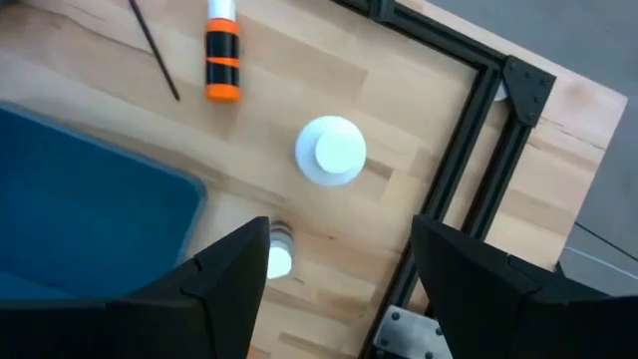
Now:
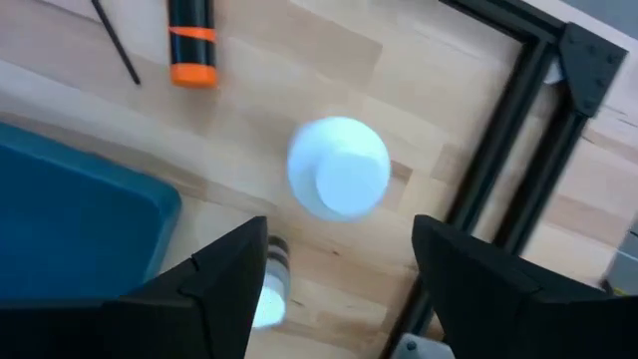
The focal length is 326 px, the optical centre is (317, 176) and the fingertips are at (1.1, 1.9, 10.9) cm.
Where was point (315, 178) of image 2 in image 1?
[315, 154]
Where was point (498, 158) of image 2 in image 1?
[461, 159]
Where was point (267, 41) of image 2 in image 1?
[279, 68]
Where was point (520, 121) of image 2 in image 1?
[478, 130]
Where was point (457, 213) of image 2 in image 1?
[429, 205]
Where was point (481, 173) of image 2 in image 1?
[448, 171]
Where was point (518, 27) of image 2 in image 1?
[472, 58]
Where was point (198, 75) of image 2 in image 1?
[226, 92]
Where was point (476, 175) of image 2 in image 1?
[443, 173]
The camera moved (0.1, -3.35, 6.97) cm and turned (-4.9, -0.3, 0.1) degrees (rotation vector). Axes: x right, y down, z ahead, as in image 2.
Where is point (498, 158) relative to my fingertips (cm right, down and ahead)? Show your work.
In image 1: (461, 159)
Lens distortion: small
With the camera's turn undone = (461, 159) rotated by (4.9, 0.3, -0.1) degrees = (464, 131)
Shift in x = 464 - 498 = -34 px
Pixels from centre = 464 - 317 = 147 px
Depth = (focal length · move right - pixels from centre · move ahead) / shift = (326 · 0.1 - 147 · 6.97) / (-34) = (32.6 - 1024.59) / (-34) = -991.99 / (-34) = 29.2 cm
Right of the camera ≈ 16.4 cm
Down from the camera ≈ -1.6 cm
Offset = (right, down, depth) - fingertips = (16.4, -1.6, 29.2) - (1.1, 1.9, 10.9) = (15.3, -3.5, 18.3) cm
Is that point where the fingertips would close? no
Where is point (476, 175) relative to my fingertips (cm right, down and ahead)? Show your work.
In image 1: (443, 173)
Lens distortion: small
With the camera's turn undone = (443, 173) rotated by (4.9, 0.3, -0.1) degrees = (446, 145)
Shift in x = 446 - 476 = -30 px
Pixels from centre = 446 - 317 = 129 px
Depth = (focal length · move right - pixels from centre · move ahead) / shift = (326 · 0.1 - 129 · 6.97) / (-30) = (32.6 - 899.13) / (-30) = -866.53 / (-30) = 28.9 cm
Right of the camera = (x - centre x) · depth / focal length = (476 - 317) · 28.9 / 326 = 14.1 cm
Down from the camera = (y - centre y) · depth / focal length = (175 - 176) · 28.9 / 326 = -0.1 cm
Offset = (right, down, depth) - fingertips = (14.1, -0.1, 28.9) - (1.1, 1.9, 10.9) = (13.0, -2.0, 18.0) cm
Is that point where the fingertips would close? no
